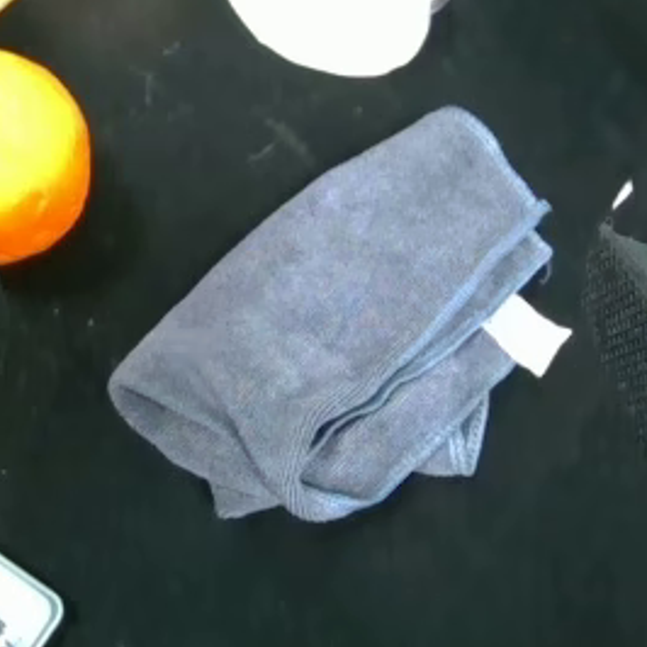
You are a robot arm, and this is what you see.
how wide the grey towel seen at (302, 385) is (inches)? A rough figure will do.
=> 5 inches.
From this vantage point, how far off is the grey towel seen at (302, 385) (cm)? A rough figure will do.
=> 26 centimetres.
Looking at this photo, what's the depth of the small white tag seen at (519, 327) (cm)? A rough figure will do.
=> 31 centimetres.
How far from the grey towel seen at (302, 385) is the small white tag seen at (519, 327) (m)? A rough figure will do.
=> 0.10 metres.
